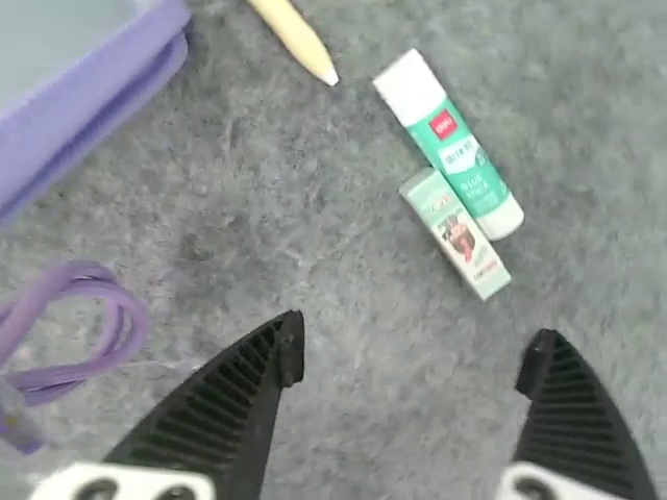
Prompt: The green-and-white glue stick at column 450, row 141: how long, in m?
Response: ~0.081 metres.

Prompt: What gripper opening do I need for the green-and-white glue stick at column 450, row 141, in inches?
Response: ~0.8 inches.

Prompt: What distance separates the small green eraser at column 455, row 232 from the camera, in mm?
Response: ~189 millimetres.

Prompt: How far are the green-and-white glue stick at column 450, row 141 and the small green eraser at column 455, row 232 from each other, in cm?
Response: ~3.6 centimetres.

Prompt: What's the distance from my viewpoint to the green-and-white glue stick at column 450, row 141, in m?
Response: ~0.178 metres.

